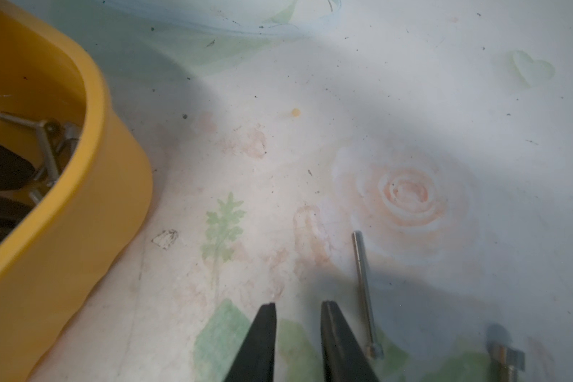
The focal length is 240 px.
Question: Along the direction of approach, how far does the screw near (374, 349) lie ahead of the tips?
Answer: 0.8cm

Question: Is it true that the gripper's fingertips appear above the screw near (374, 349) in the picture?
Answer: Yes

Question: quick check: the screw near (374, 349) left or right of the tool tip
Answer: Right

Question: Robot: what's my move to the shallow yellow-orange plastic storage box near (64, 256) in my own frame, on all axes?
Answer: 8.0cm to the left, 2.6cm up, 0.0cm forward

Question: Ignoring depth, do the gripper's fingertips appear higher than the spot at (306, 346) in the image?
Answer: Yes

